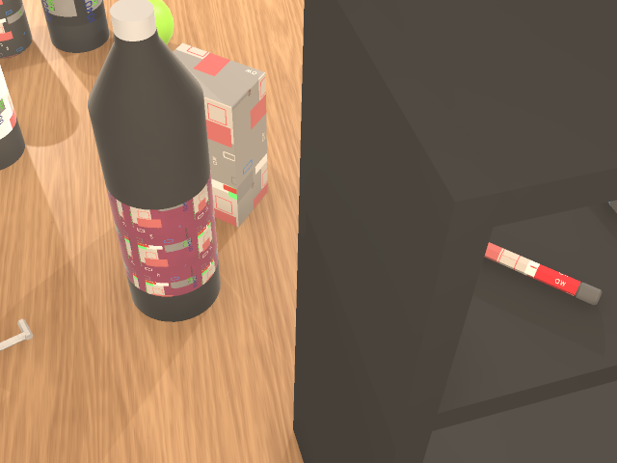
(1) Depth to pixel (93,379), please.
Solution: Approx. 27.9 inches
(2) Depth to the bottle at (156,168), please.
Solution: Approx. 23.8 inches
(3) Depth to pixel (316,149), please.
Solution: Approx. 15.9 inches
